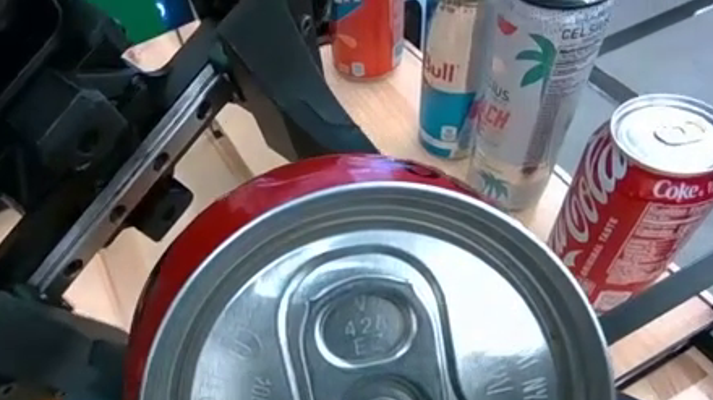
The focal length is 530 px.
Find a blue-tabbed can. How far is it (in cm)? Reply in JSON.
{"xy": [452, 51], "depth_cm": 34.2}
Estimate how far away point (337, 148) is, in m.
0.134
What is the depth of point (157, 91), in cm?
15.4
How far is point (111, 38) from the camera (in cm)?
13.9
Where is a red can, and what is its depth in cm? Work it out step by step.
Position in the image: (657, 161)
Edges: (583, 152), (691, 236)
Size in the image = sqrt((691 - 583)^2 + (236 - 152)^2) = 137 px
Real size: about 6.6 cm
Distance = focal length * real size / size in the image = 530 * 6.6 / 137 = 25.5 cm
